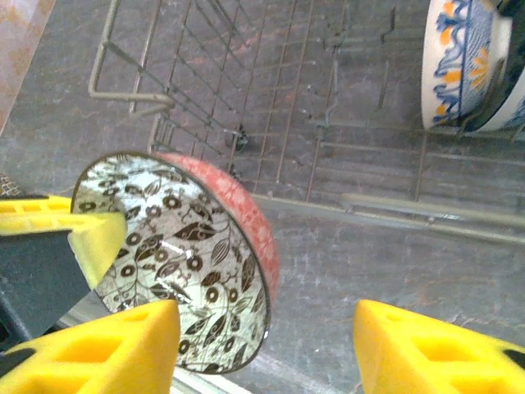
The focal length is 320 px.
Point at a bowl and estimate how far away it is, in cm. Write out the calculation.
Pixel: (467, 37)
Edges: (422, 62), (493, 66)
Size in pixels = √((493 − 422)² + (66 − 62)²) = 71 px
Actual size ≈ 5.5 cm
Distance from the camera = focal length × actual size / size in pixels = 320 × 5.5 / 71 = 24.8 cm
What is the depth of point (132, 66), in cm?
52.5
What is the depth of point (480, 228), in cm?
32.4
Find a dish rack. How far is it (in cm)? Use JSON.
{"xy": [294, 94], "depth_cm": 41.3}
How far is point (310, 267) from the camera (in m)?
0.372
